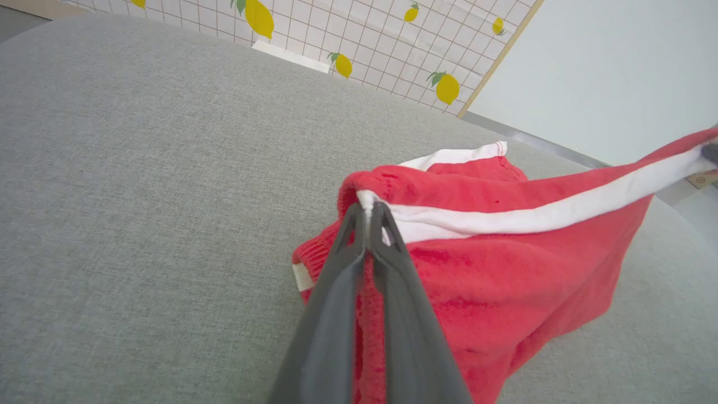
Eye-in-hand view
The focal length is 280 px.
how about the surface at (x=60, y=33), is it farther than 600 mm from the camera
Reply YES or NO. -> NO
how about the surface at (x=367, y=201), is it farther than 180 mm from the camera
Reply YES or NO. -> NO
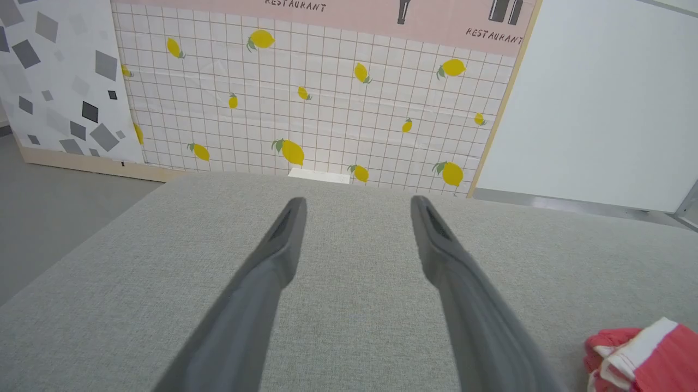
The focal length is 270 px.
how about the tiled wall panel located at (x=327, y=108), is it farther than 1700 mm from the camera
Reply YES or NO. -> NO
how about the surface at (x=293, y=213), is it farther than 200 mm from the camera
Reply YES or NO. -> NO
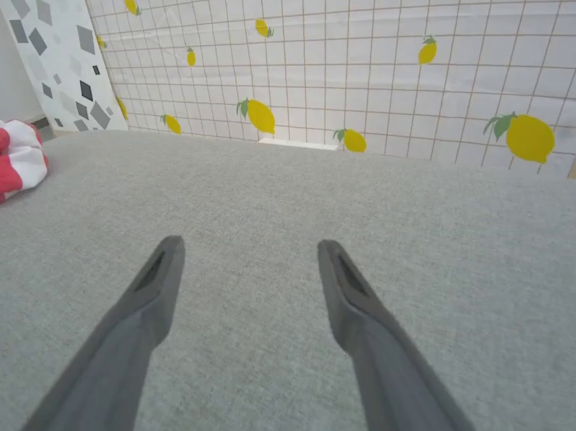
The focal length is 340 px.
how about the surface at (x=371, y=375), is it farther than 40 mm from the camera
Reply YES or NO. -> YES
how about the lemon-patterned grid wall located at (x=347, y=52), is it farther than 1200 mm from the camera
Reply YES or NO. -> NO
